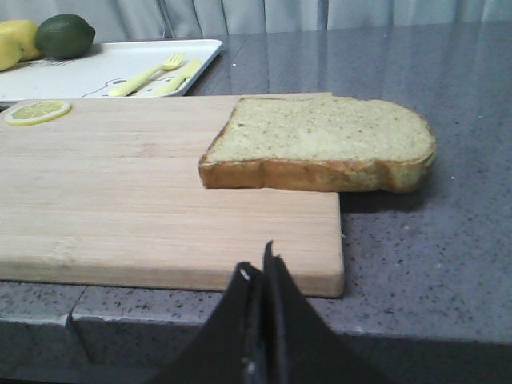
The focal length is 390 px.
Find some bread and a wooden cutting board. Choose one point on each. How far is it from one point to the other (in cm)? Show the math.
Bread: at (330, 143), depth: about 25.1 cm
Wooden cutting board: at (106, 203), depth: about 24.4 cm
Offset across the image: about 14.5 cm
Depth offset = 25.1 - 24.4 = 0.7 cm
Straight-line distance = sqrt(offset across the image^2 + depth offset^2) = sqrt(14.5^2 + 0.7^2) = 14.5 cm
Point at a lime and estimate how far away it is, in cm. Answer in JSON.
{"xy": [65, 36], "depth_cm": 59.7}
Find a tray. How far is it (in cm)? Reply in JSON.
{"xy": [88, 78], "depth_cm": 53.2}
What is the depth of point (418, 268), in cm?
20.0
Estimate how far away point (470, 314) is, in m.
0.175
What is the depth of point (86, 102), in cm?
40.5
